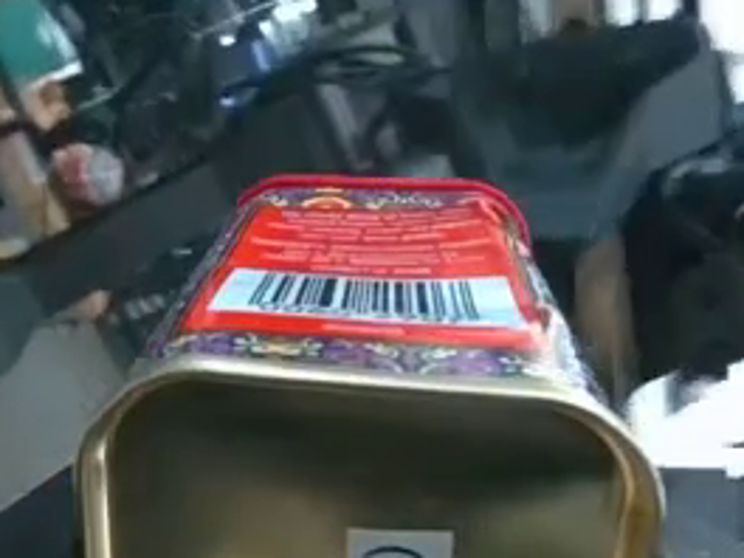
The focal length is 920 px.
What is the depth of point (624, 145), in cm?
19.8
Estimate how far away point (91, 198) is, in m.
2.038
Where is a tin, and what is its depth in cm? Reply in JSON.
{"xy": [370, 494], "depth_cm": 7.8}
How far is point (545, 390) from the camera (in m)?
0.074
